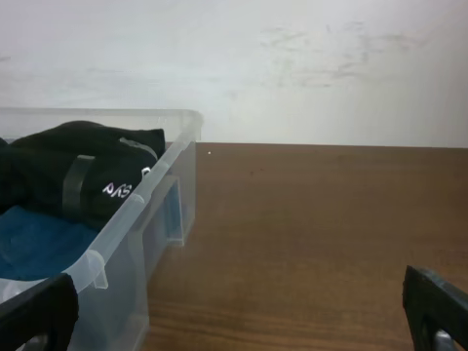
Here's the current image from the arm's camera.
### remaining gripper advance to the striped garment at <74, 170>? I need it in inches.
approx. 5.5 inches

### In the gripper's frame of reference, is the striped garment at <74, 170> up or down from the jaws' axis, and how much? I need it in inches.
down by 0.9 inches

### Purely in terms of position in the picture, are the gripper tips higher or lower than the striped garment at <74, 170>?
lower

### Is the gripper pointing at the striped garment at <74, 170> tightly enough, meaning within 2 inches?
nope

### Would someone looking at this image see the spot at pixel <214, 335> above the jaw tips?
nope

